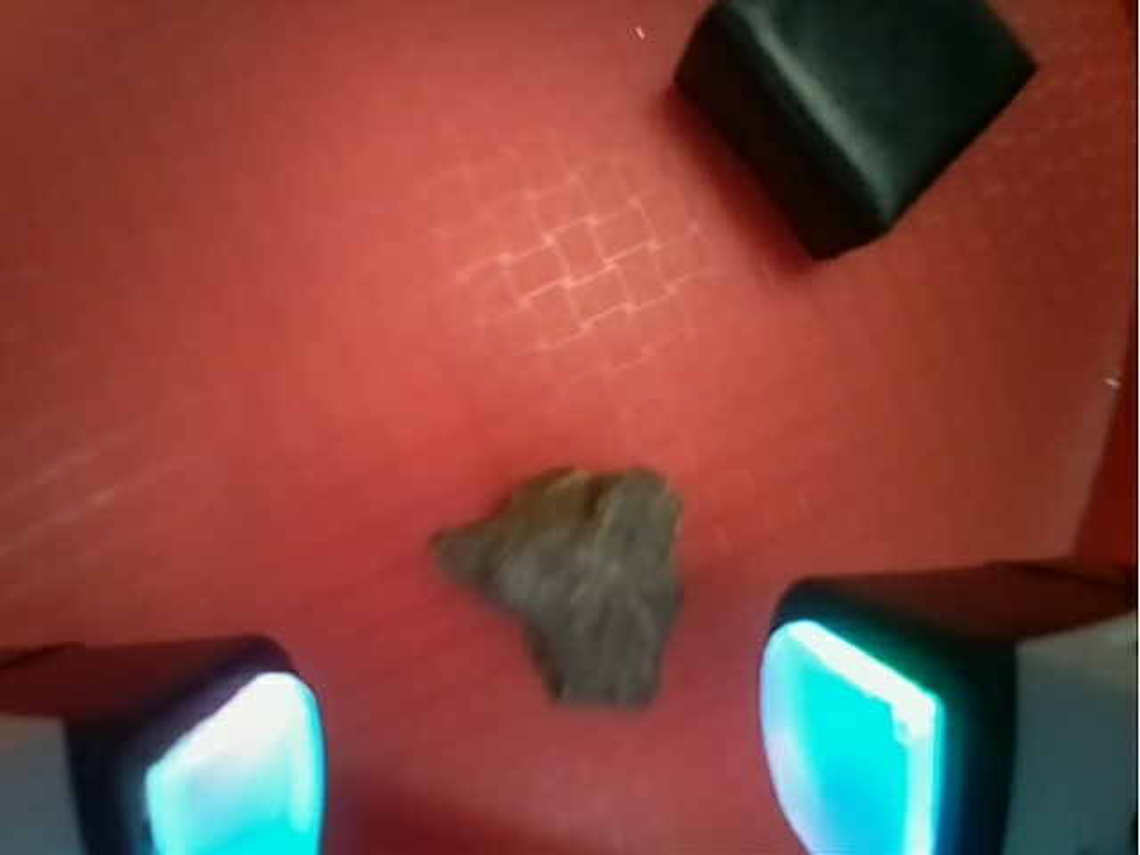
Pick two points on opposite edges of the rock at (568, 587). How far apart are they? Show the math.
Actual span ≈ 2.9 cm
Opposite edges: (469, 587), (681, 587)
Span in pixels = 681 - 469 = 212 px
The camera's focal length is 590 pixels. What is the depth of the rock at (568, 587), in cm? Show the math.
Distance = focal length · actual span / span in pixels = 590 · 2.9 / 212 = 8.1 cm
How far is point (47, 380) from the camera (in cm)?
9.9
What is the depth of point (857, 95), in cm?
8.3
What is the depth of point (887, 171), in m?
0.08
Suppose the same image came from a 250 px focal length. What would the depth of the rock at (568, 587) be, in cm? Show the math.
Distance = focal length · actual span / span in pixels = 250 · 2.9 / 212 = 3.4 cm
